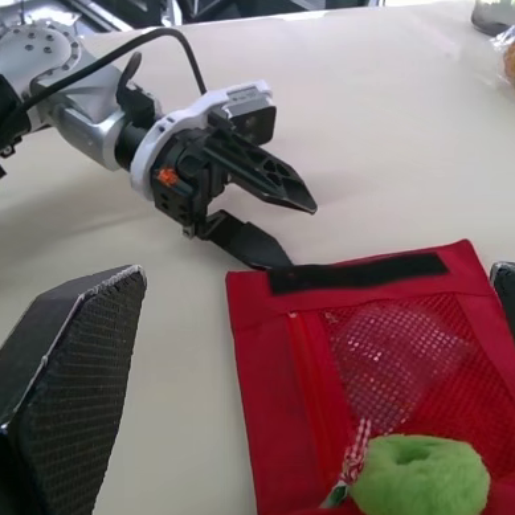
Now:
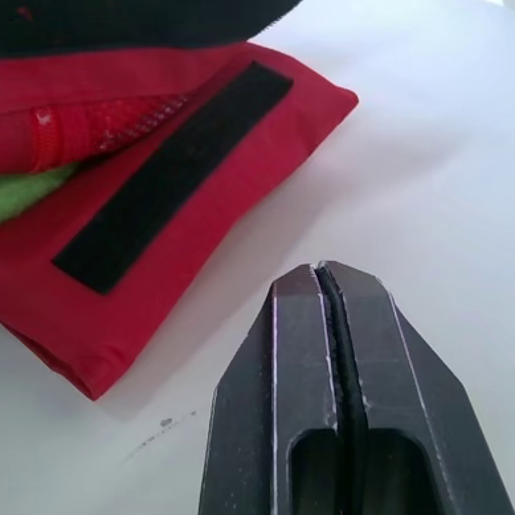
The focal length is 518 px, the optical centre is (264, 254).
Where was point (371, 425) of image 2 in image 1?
on the gripper
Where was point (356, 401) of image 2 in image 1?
on the gripper
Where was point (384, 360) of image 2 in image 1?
on the gripper
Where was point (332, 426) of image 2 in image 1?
on the gripper
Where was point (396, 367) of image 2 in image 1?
on the gripper
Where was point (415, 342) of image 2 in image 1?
on the gripper
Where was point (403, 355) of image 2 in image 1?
on the gripper
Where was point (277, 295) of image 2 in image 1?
on the gripper
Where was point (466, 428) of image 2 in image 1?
on the gripper
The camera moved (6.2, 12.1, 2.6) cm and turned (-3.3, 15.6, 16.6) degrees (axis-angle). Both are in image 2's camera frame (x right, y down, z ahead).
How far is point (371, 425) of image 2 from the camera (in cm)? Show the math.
Same point in image 1: it moves with the camera, so can't triangulate
Estimated depth ≈ 5.8 cm
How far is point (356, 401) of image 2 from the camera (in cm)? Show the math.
Same point in image 1: it moves with the camera, so can't triangulate
Estimated depth ≈ 6.1 cm
